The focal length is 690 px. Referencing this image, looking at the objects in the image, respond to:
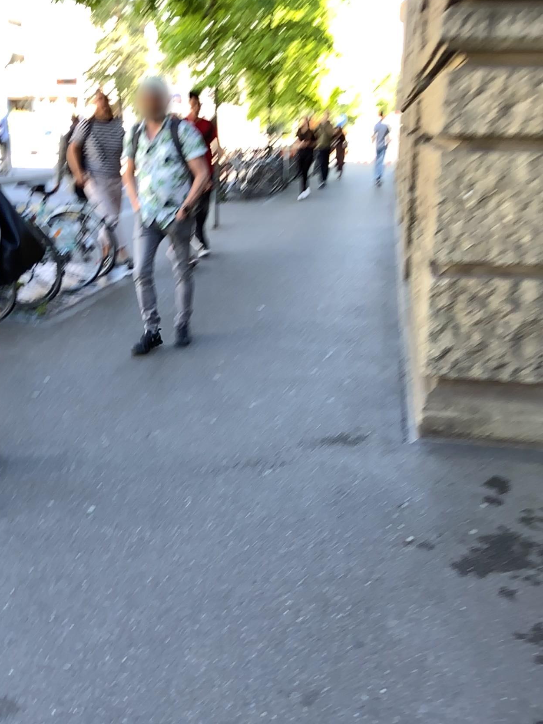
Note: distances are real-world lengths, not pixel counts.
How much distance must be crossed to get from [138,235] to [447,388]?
2.17 meters

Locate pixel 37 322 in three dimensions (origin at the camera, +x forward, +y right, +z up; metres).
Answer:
(4.92, -1.67, 0.28)

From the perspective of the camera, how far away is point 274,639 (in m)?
1.94

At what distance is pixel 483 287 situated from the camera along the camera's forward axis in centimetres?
292

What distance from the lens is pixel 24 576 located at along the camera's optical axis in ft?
7.19

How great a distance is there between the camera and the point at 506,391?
309cm

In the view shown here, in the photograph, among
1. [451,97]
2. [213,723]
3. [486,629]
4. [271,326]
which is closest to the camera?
[213,723]

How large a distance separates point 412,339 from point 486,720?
1.67 metres

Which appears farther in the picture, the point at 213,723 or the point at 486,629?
the point at 486,629

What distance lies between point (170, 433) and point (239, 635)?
4.38 feet

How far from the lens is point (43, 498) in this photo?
2617 millimetres

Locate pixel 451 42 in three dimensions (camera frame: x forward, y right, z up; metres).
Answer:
(2.62, 0.68, 1.22)

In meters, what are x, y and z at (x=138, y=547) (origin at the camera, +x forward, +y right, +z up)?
(2.33, -0.45, -0.62)

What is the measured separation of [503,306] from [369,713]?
70.6 inches

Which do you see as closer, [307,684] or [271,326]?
[307,684]

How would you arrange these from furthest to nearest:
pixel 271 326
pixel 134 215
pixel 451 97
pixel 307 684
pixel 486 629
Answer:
pixel 271 326 > pixel 134 215 > pixel 451 97 > pixel 486 629 > pixel 307 684

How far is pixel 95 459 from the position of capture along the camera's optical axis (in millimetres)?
2911

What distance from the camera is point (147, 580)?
7.13 feet

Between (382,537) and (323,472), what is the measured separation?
482 mm

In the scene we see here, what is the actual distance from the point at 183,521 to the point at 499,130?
1926mm

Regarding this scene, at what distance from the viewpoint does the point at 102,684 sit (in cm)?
178

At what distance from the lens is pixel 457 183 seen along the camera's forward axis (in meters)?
2.80

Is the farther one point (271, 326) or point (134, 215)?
point (271, 326)
